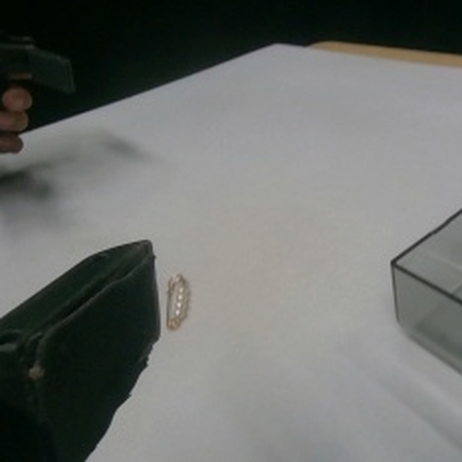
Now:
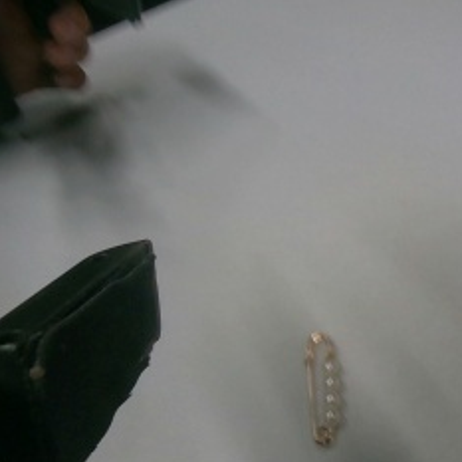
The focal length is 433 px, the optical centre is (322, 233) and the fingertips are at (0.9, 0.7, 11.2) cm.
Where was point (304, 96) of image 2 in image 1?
[197, 150]
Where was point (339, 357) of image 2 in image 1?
[189, 287]
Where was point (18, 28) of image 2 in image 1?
out of view
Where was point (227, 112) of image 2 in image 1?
[139, 162]
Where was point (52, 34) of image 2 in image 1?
[4, 105]
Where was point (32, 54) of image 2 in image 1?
out of view
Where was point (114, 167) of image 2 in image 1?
[51, 199]
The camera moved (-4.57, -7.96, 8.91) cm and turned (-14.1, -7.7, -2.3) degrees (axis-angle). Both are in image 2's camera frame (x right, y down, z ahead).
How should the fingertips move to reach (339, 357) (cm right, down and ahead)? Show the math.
In image 1: (189, 287)
Lens distortion: small
Corrected for the turn = (189, 287) rotated by (14.1, 7.7, 2.3) degrees = (251, 176)
Disparity in y = 176 - 357 = -181 px
Pixels from centre = 176 - 233 = -57 px
Depth = (focal length * move down - pixels from centre * move ahead) / disparity = (433 * (-7.96) - (-57) * 8.91) / (-181) = (-3446.68 - (-507.87)) / (-181) = -2938.81 / (-181) = 16.2 cm
Right of the camera = (x - centre x) * depth / focal length = (339 - 322) * 16.2 / 433 = 0.6 cm
Down from the camera = (y - centre y) * depth / focal length = (357 - 233) * 16.2 / 433 = 4.6 cm
From the fingertips = (right, down, depth) - fingertips = (0.6, 4.6, 16.2) - (0.9, 0.7, 11.2) = (-0.3, 3.9, 5.0) cm
Would closing now pinch that exact spot? no
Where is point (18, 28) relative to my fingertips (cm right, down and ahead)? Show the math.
In image 1: out of view, so can't triangulate
Depth by eye ≈ 25.2 cm
Right of the camera ≈ -17.9 cm
Down from the camera ≈ -12.1 cm
From the fingertips = (right, down, depth) - fingertips = (-17.9, -12.1, 25.2) - (0.9, 0.7, 11.2) = (-18.8, -12.8, 14.0) cm
Would closing now pinch that exact spot? no
